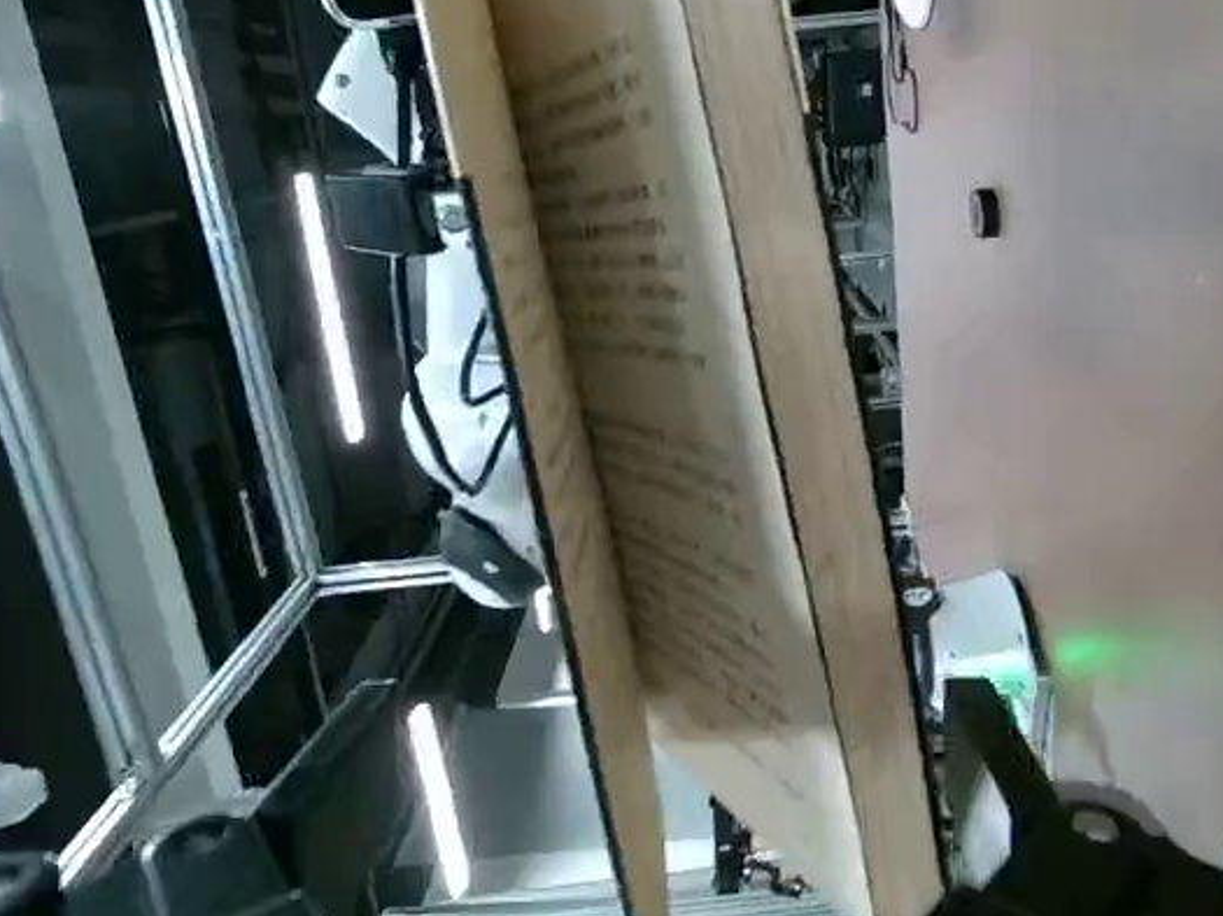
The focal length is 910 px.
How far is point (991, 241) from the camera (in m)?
1.024
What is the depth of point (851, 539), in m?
0.143
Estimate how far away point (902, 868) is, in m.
0.152
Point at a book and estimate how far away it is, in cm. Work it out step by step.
Location: (613, 47)
Edges: (511, 389), (841, 318)
Apparent size = sqrt((841 - 511)**2 + (389 - 318)**2) = 338 px
Actual size ~ 5.7 cm
Distance from the camera = focal length * actual size / apparent size = 910 * 5.7 / 338 = 15.3 cm
